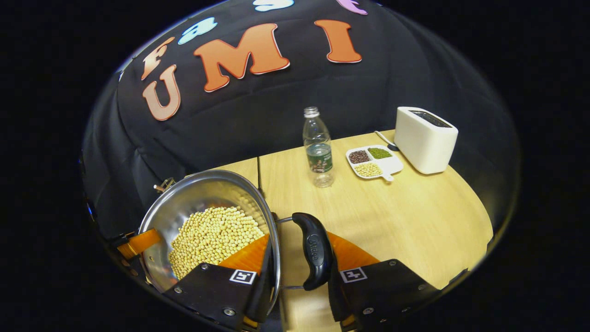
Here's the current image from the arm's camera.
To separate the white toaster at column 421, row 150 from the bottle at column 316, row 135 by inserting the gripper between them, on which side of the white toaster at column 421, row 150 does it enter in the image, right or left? left
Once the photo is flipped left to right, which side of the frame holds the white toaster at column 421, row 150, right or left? left
